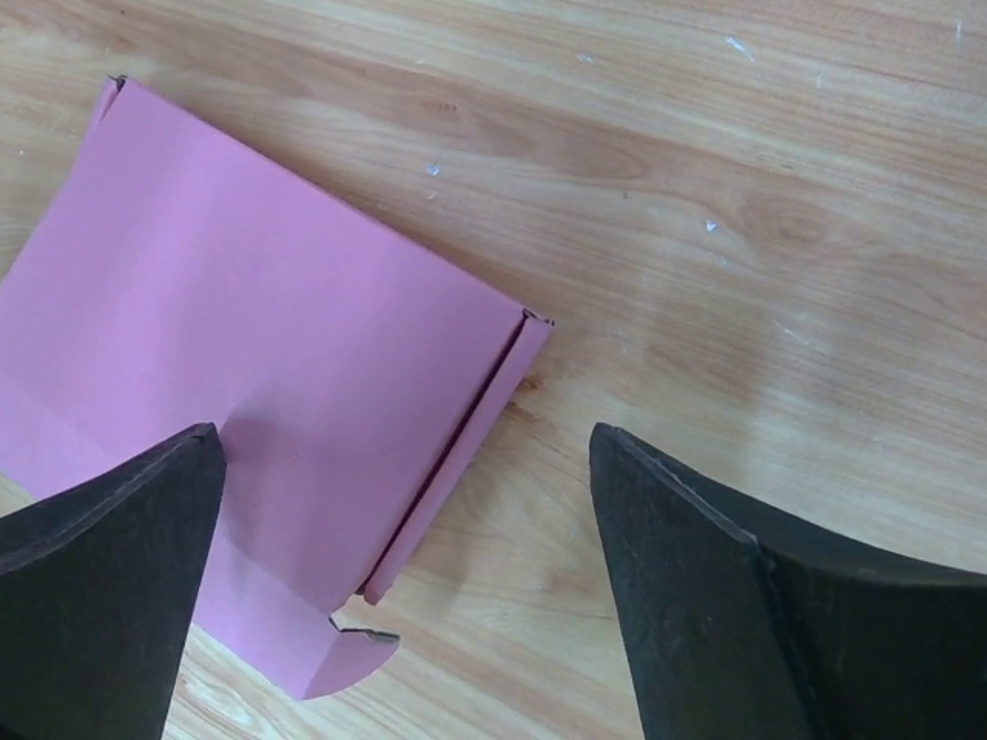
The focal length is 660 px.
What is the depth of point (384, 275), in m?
0.148
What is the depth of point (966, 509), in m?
0.144
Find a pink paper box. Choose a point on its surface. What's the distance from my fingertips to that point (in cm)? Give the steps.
Where the fingertips would meet: at (378, 446), depth ≈ 14.9 cm
Pink paper box: at (208, 299), depth ≈ 15.6 cm
Forward = object depth − fingertip depth = 15.6 − 14.9 = 0.7 cm
Right of the fingertips ≈ -4.0 cm
Down from the fingertips ≈ -3.4 cm
Straight-line distance = √(forward² + right² + down²) = √(0.7² + (-4.0)² + (-3.4)²) = 5.3 cm
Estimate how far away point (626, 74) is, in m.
0.155
